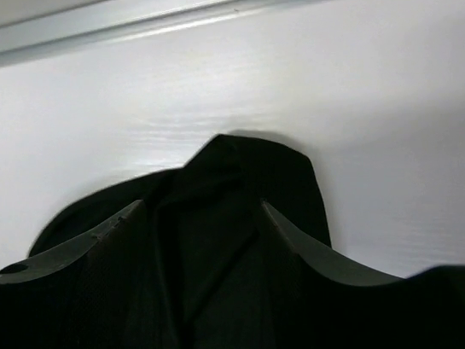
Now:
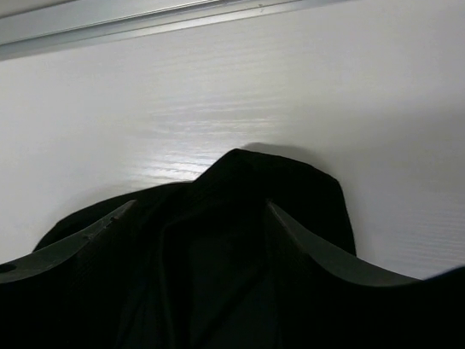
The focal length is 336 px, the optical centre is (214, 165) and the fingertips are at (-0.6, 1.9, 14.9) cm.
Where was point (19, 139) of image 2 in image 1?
[17, 139]
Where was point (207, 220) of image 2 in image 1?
[196, 200]
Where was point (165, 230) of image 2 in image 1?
[159, 212]
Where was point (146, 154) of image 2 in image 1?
[138, 146]
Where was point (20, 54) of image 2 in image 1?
[17, 60]
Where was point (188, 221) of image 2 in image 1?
[179, 202]
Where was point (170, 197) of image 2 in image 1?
[161, 182]
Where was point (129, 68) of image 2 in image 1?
[121, 69]
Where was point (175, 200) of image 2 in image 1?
[166, 184]
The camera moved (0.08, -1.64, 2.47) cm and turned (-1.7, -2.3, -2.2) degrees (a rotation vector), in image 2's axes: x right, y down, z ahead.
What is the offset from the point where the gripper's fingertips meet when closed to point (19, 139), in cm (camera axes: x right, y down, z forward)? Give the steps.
Match in image 1: (17, 139)
Lens distortion: small
Without the rotation = (17, 139) rotated by (1.7, 2.3, 2.2) degrees = (35, 122)
Disparity in y = 122 - 139 = -17 px
Pixels from centre = 122 - 165 = -43 px
Depth = (focal length * move down - pixels from centre * move ahead) / disparity = (336 * (-1.64) - (-43) * 2.47) / (-17) = (-551.04 - (-106.21)) / (-17) = -444.83 / (-17) = 26.2 cm
Right of the camera: about -15.4 cm
Down from the camera: about -2.1 cm
From the fingertips = (right, down, depth) - fingertips = (-15.4, -2.1, 26.2) - (-0.6, 1.9, 14.9) = (-14.8, -4.0, 11.3) cm
If I closed now, would that point be between the fingertips? no
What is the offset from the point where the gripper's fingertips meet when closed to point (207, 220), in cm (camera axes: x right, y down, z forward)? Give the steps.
Match in image 1: (196, 200)
Lens distortion: small
Without the rotation = (196, 200) rotated by (1.7, 2.3, 2.2) degrees = (208, 189)
Disparity in y = 189 - 220 = -31 px
Pixels from centre = 189 - 165 = 24 px
Depth = (focal length * move down - pixels from centre * move ahead) / disparity = (336 * (-1.64) - 24 * 2.47) / (-31) = (-551.04 - 59.28) / (-31) = -610.32 / (-31) = 19.7 cm
Right of the camera = (x - centre x) * depth / focal length = (207 - 214) * 19.7 / 336 = -0.4 cm
Down from the camera = (y - centre y) * depth / focal length = (220 - 165) * 19.7 / 336 = 3.2 cm
From the fingertips = (right, down, depth) - fingertips = (-0.4, 3.2, 19.7) - (-0.6, 1.9, 14.9) = (0.2, 1.3, 4.8) cm
If I closed now, would that point be between the fingertips? no
